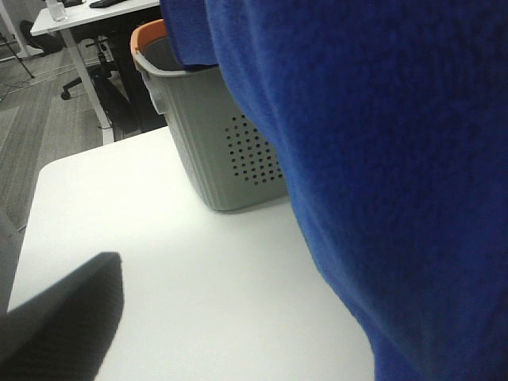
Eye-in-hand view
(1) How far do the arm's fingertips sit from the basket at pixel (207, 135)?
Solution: 0.263 m
